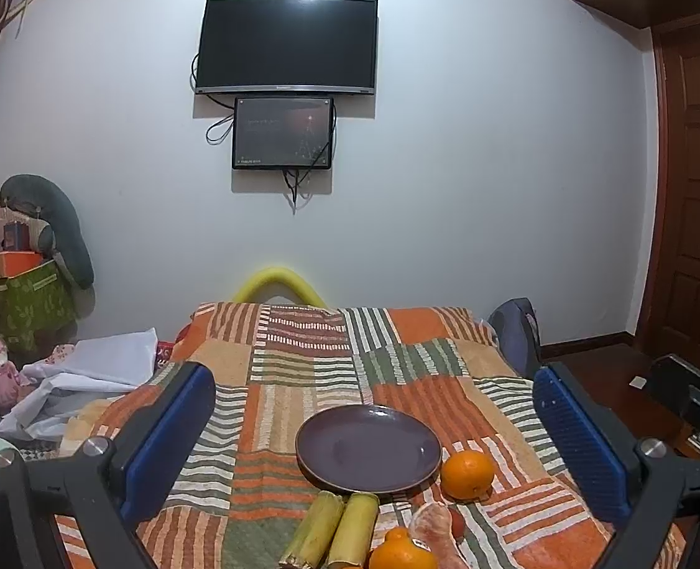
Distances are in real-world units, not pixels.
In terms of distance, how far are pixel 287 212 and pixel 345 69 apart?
62.0 centimetres

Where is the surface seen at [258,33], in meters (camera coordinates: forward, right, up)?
(1.236, -0.378, 0.969)

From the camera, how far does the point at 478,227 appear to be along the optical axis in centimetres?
164.6

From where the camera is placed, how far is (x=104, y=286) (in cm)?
148.8

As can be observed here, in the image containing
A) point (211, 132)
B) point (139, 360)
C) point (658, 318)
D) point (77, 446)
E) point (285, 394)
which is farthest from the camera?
point (658, 318)

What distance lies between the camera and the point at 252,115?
4.349 ft

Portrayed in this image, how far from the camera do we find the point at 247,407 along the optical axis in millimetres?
571

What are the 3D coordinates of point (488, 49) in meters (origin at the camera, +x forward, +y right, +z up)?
(1.419, 0.623, 1.065)

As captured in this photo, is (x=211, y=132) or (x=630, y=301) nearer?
(x=211, y=132)

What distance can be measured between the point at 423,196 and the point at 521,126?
601 millimetres

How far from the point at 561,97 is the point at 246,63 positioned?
147.8cm

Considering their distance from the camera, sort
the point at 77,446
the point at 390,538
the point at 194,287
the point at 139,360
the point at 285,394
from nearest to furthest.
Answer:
the point at 390,538 < the point at 77,446 < the point at 285,394 < the point at 139,360 < the point at 194,287

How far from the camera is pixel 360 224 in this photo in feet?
5.169

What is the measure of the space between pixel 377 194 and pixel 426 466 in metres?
1.258

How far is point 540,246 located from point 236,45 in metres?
1.658

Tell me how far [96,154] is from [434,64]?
5.005 feet

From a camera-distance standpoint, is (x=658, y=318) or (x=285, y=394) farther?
(x=658, y=318)

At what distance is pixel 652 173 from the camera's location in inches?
64.98

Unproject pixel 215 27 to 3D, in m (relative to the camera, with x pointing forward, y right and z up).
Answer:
(1.200, -0.558, 1.004)

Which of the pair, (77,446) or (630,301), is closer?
(77,446)

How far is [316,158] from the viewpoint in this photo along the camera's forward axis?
55.31 inches

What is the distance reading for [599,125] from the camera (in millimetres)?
1582

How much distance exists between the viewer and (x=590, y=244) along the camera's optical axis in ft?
5.780
